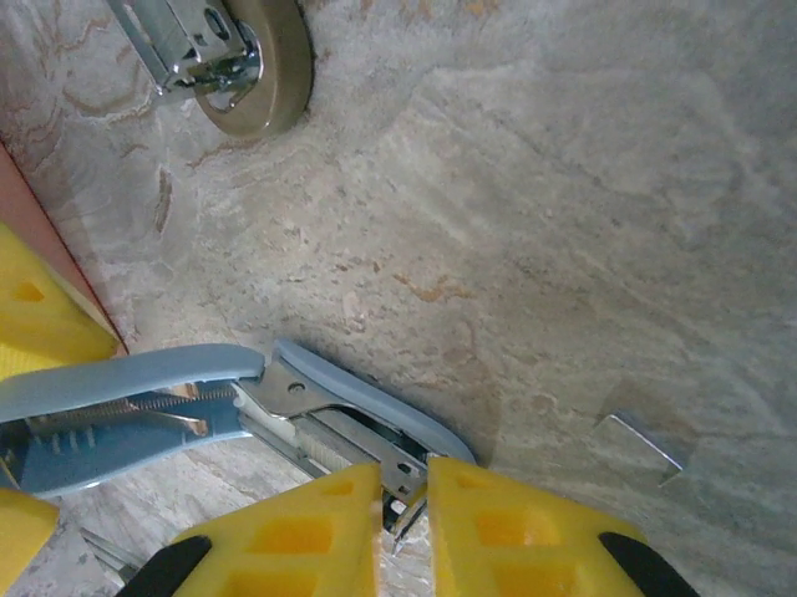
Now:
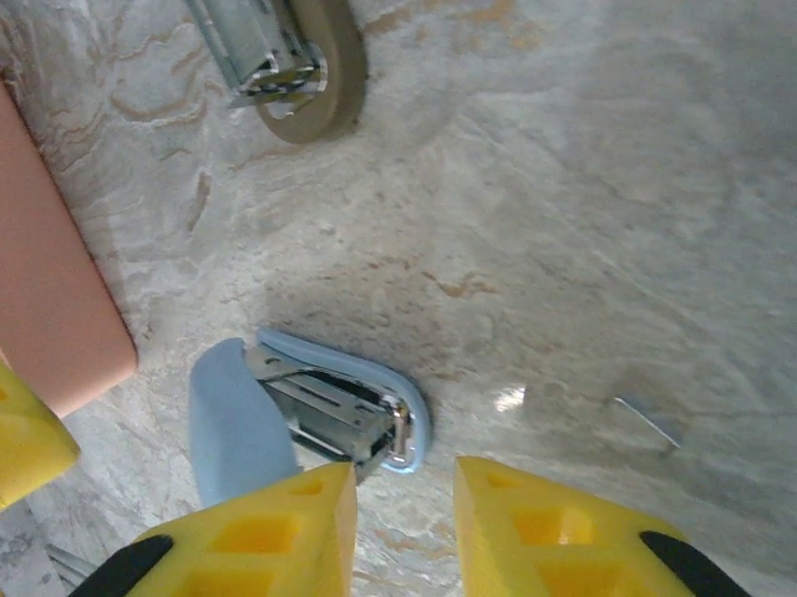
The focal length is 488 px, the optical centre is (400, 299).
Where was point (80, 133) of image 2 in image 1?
[42, 131]
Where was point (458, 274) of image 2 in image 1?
[431, 277]
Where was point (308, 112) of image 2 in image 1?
[250, 102]
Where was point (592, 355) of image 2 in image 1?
[581, 366]
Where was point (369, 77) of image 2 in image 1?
[316, 57]
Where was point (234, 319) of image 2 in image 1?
[213, 322]
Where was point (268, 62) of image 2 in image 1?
[193, 49]
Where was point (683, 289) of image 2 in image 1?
[682, 295]
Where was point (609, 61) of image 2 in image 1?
[584, 24]
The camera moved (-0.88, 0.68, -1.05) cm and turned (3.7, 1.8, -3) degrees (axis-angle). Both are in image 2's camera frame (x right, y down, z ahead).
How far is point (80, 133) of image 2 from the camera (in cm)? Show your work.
In image 1: (42, 131)
Lens distortion: small
With the camera's turn undone = (42, 131) rotated by (-3.7, -1.8, 3) degrees = (34, 143)
Parallax in x = 34 − 80 = -46 px
Pixels from centre = 34 − 400 = -366 px
Depth = (focal length × move right − pixels from centre × move ahead) ÷ parallax = (488 × (-0.88) − (-366) × (-1.05)) ÷ (-46) = (-429.44 − 384.3) ÷ (-46) = -813.74 ÷ (-46) = 17.7 cm
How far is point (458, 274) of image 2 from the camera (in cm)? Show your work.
In image 1: (431, 277)
Lens distortion: small
With the camera's turn undone = (431, 277) rotated by (-3.7, -1.8, 3) degrees = (416, 310)
Parallax in x = 416 − 458 = -42 px
Pixels from centre = 416 − 400 = 16 px
Depth = (focal length × move right − pixels from centre × move ahead) ÷ parallax = (488 × (-0.88) − 16 × (-1.05)) ÷ (-42) = (-429.44 − (-16.8)) ÷ (-42) = -412.64 ÷ (-42) = 9.8 cm
